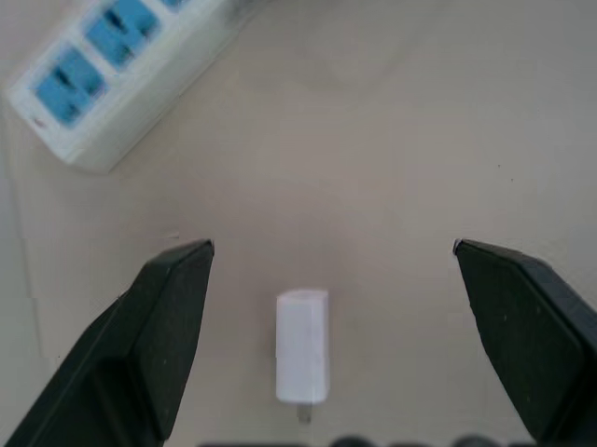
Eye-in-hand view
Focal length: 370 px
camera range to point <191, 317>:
3.3in
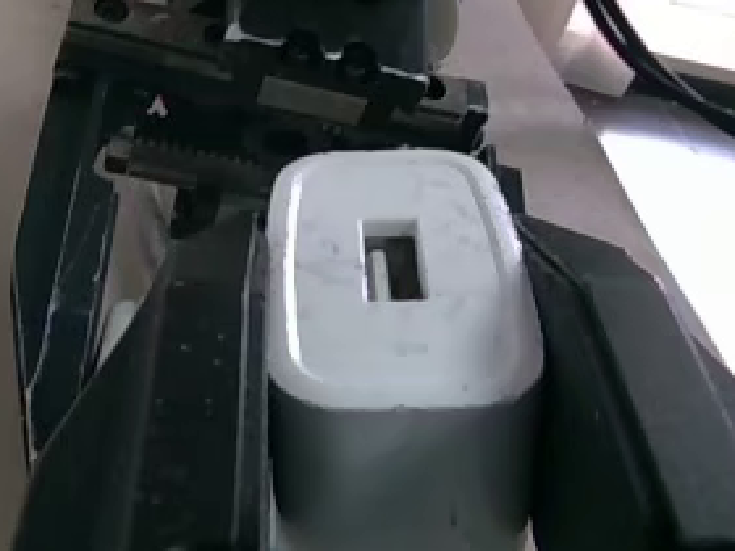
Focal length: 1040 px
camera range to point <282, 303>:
3.3in
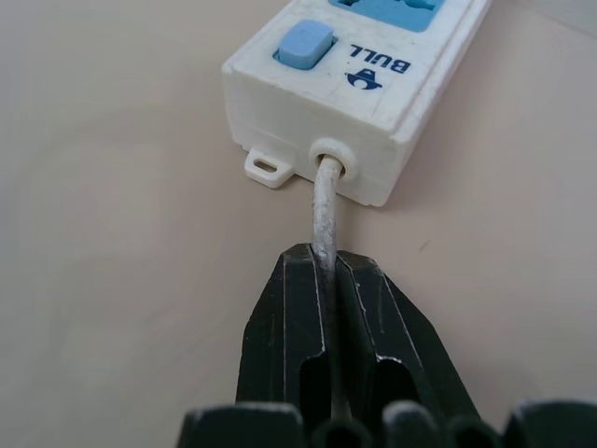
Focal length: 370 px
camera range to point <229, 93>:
4.3in
